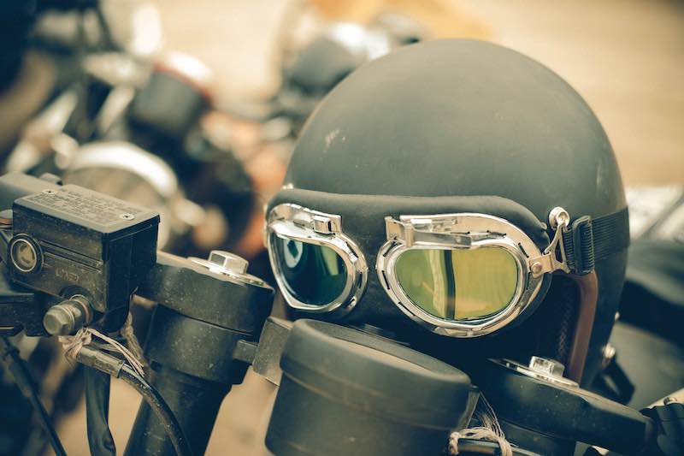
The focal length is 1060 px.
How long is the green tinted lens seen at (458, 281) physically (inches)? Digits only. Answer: 3.1
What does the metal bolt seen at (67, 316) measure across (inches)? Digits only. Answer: 0.8
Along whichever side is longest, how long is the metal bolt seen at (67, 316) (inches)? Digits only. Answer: 1.2
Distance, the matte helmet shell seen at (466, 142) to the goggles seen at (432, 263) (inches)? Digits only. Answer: 3.5
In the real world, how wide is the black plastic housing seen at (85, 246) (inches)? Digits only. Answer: 2.7
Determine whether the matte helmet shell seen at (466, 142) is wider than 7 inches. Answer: yes
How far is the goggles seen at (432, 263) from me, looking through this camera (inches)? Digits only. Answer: 27.7
